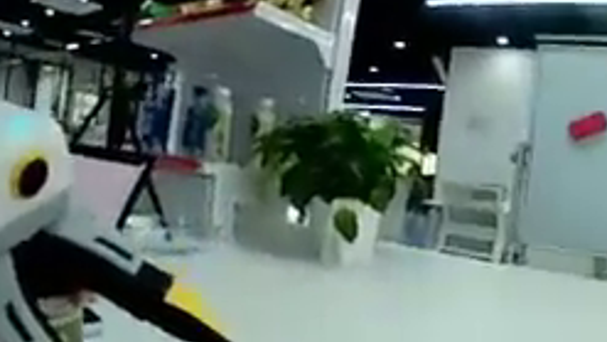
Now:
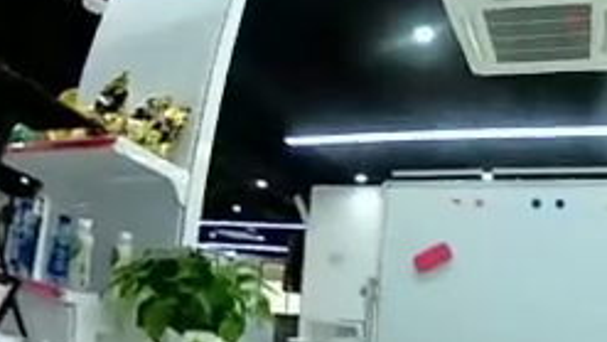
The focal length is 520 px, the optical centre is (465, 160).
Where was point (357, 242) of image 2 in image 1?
[499, 106]
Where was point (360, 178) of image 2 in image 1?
[501, 41]
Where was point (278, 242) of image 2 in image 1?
[415, 102]
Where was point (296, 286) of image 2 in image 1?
[432, 148]
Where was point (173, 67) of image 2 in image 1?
out of view
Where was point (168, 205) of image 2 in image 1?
[313, 69]
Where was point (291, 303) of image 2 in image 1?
[426, 164]
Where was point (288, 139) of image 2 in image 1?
[430, 0]
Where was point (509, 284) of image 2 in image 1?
out of view
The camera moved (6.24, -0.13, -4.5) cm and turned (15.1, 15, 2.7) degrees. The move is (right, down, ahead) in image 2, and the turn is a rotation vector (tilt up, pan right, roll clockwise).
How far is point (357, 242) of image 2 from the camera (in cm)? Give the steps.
Same point in image 1: (499, 106)
Lens distortion: small
Without the rotation = (499, 106) rotated by (-15.1, -15, -2.7) degrees = (361, 247)
Parallax in y = 247 - 242 = 5 px, too small to triangulate
Estimated depth ≈ 528.5 cm
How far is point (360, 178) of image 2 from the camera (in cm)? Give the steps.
Same point in image 1: (501, 41)
Lens distortion: small
Without the rotation = (501, 41) rotated by (-15.1, -15, -2.7) degrees = (361, 182)
Parallax in y = 182 - 178 = 4 px, too small to triangulate
Estimated depth ≈ 563.0 cm
